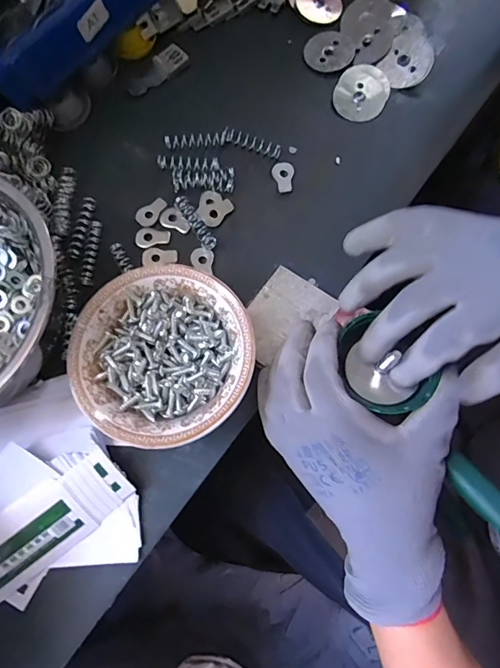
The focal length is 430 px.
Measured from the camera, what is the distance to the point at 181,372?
11.78 inches

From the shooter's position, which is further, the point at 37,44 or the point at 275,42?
the point at 275,42

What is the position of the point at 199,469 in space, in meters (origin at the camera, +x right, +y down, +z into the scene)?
(-0.036, 0.096, 0.306)

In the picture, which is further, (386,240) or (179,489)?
(179,489)

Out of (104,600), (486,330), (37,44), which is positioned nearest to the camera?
(486,330)

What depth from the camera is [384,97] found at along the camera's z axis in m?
0.39

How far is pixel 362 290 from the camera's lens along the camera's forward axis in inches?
10.20

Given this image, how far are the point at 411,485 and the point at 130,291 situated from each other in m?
0.22

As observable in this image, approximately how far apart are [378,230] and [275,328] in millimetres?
106

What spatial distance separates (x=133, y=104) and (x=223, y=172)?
0.12 metres

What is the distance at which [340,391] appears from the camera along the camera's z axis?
0.816ft

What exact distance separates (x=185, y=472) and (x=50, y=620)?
0.13m

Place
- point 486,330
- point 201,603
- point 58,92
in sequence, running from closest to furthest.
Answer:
point 486,330 → point 58,92 → point 201,603

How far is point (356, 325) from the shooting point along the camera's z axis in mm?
275

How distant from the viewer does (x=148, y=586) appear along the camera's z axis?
2.452 ft

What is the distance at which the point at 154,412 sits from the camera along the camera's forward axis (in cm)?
29.1

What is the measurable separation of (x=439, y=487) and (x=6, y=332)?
285 millimetres

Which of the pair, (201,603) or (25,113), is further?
(201,603)

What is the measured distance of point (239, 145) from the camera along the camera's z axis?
37.6 centimetres

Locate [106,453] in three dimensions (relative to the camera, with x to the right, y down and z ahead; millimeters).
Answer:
(-99, 82, 294)

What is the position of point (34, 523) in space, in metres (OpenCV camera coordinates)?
(-0.141, 0.124, 0.282)

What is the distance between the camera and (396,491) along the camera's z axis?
0.24m

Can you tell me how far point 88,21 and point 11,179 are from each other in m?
0.14
